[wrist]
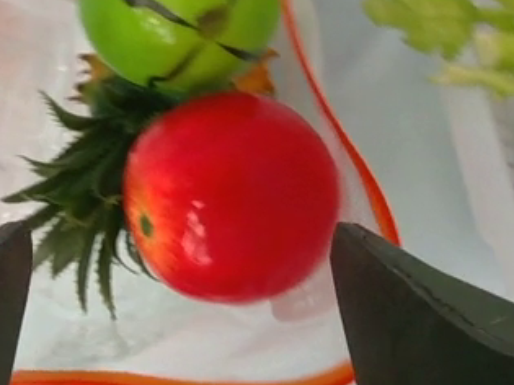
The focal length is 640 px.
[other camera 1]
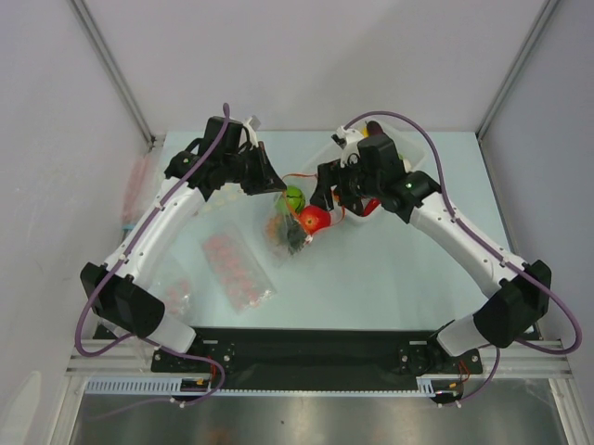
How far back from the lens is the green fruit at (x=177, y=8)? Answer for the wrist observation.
Maybe 227 millimeters.
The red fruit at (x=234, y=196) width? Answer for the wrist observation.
Close to 80 millimeters.
